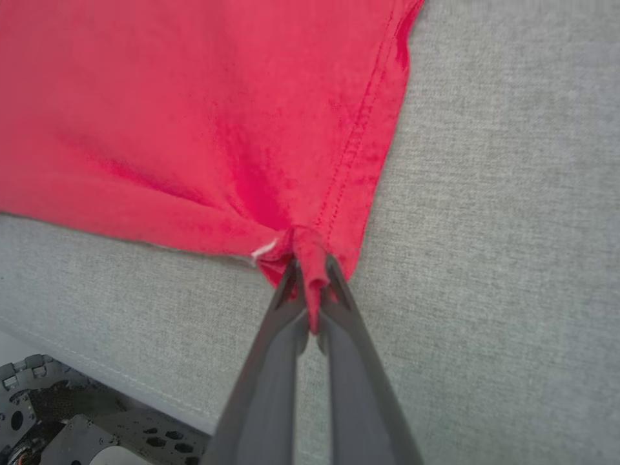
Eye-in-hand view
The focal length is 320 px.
Question: please estimate depth for pixel (61, 139)
Measure in inches. Roughly is fine. Just the number.
Answer: 7

Question: camera to pixel (62, 86) distance pls
Measure in inches. Roughly is fine. Just the number.
Answer: 8

Question: Give me the range from the camera to pixel (115, 197). Measure in inches. Roughly is fine. Just the number.
Answer: 6

Question: Quick one: depth of pixel (143, 259)? Measure in inches. Roughly is fine. Just the number.
Answer: 7

Question: Estimate the camera's range to pixel (220, 117). Measure in inches. Roughly is fine. Just the number.
Answer: 6

Question: Give me the range from the camera to pixel (372, 51). Measure in inches. Roughly is fine. Just the number.
Answer: 6

Question: distance from camera to pixel (223, 93)? Measure in inches. Roughly is fine. Just the number.
Answer: 6

